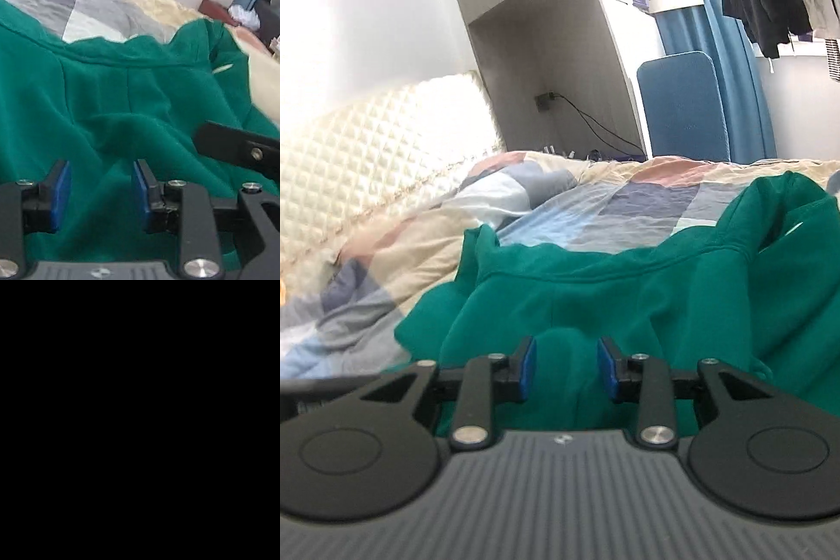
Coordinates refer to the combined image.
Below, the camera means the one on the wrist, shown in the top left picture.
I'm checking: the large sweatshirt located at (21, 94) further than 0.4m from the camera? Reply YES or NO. NO
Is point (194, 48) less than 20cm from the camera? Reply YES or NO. NO
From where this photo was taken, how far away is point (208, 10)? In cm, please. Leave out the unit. 241.9
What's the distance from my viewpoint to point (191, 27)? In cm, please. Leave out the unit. 39.7
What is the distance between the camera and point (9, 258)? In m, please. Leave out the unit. 0.066
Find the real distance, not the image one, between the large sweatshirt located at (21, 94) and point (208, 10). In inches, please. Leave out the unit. 97.4
